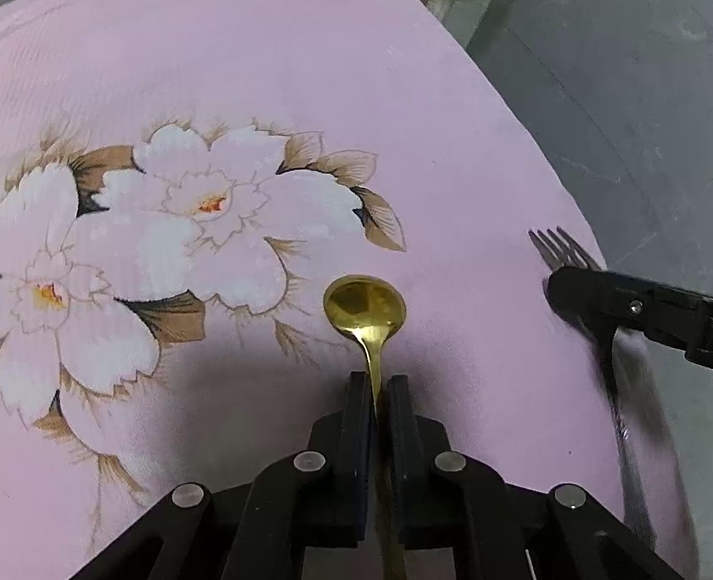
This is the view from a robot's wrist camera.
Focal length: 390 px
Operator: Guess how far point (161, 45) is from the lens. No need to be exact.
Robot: approximately 166 mm
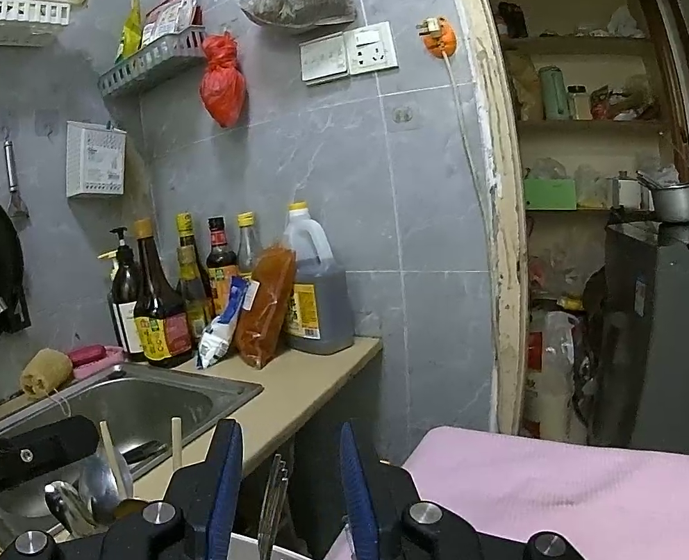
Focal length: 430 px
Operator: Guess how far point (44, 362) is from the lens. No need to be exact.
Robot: approximately 597 mm
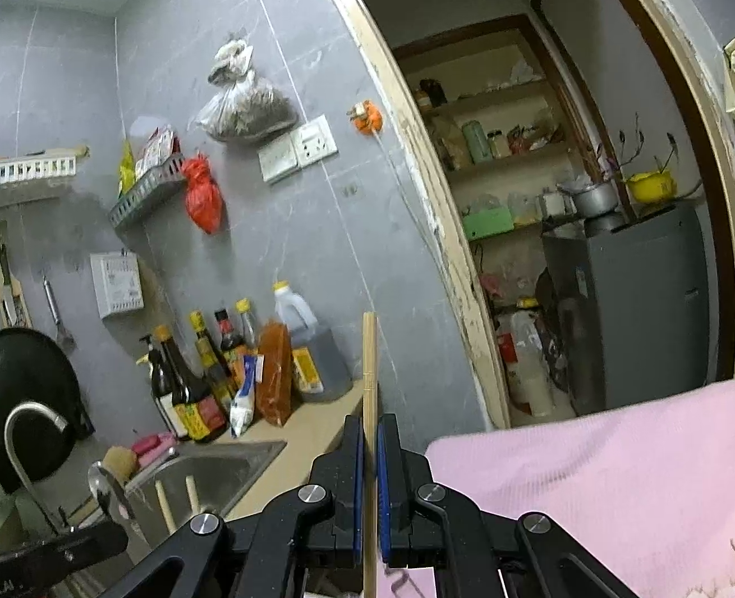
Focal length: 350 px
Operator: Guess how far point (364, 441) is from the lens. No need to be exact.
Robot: approximately 110 mm
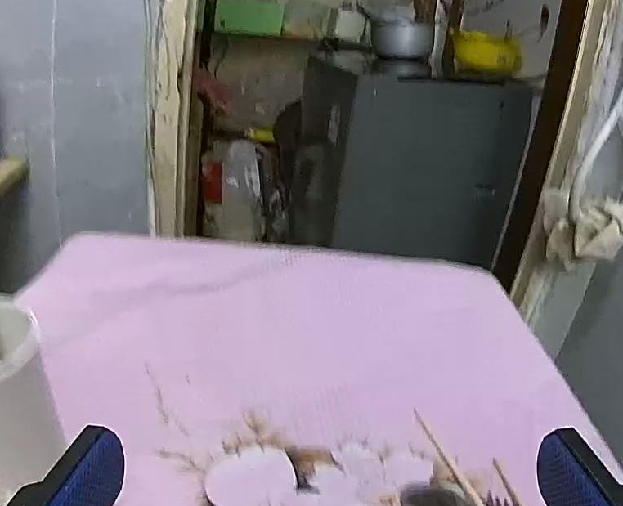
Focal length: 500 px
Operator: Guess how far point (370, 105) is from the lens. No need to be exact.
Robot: approximately 1075 mm
